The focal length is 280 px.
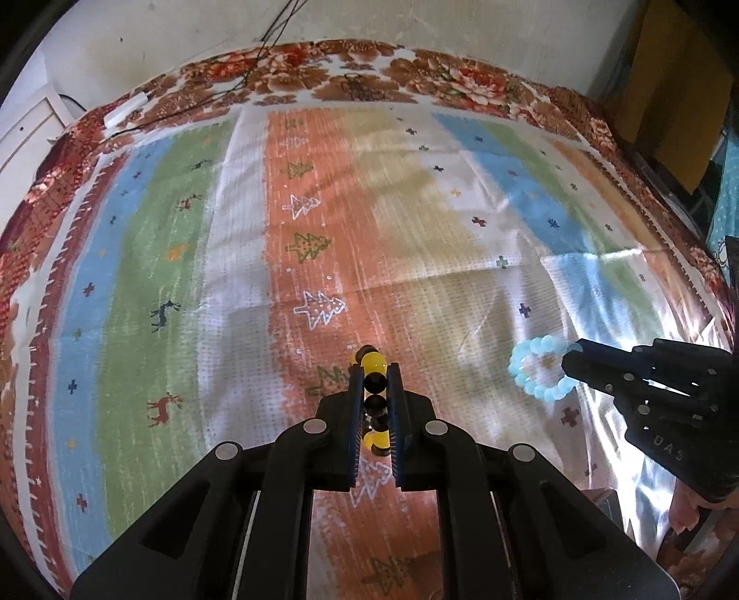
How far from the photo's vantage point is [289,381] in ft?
0.64

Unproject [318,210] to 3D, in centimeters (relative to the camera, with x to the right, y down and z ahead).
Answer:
(-6.0, -10.1, 28.9)

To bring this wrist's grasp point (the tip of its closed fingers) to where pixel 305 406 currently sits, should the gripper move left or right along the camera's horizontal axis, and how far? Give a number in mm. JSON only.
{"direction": "left", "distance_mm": 48}

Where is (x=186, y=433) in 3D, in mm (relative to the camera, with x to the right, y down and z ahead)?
(-138, 94, 159)

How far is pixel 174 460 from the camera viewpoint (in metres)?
0.15

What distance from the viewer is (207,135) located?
0.36 metres

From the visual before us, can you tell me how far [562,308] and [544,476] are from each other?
0.862 feet

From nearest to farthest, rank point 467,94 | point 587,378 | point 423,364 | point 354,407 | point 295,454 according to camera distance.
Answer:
point 295,454 < point 354,407 < point 587,378 < point 423,364 < point 467,94

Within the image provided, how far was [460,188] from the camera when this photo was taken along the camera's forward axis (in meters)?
0.34

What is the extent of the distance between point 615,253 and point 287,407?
51.4 centimetres

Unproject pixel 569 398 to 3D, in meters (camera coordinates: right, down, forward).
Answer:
(0.183, 0.087, 0.210)

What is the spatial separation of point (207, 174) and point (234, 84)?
39.7cm

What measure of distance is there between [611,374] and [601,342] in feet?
0.61

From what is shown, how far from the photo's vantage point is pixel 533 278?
27.3 centimetres

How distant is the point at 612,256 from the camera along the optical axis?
0.33 metres

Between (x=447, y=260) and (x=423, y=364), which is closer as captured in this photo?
(x=423, y=364)

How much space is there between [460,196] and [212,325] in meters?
0.31

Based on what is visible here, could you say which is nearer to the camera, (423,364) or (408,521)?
(408,521)

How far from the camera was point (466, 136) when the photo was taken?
0.44m

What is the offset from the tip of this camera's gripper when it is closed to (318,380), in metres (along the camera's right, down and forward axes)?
(-0.041, 0.021, 0.070)

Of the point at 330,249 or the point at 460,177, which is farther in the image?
the point at 460,177

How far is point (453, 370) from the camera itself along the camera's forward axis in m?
0.22

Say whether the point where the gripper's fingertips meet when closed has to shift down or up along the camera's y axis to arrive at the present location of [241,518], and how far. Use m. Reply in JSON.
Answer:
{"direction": "down", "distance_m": 0.020}

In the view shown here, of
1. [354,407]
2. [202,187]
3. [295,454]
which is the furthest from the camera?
[202,187]

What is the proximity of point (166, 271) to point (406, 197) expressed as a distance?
274 millimetres

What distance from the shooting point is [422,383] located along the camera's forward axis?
21.0cm

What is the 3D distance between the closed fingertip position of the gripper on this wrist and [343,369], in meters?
0.08
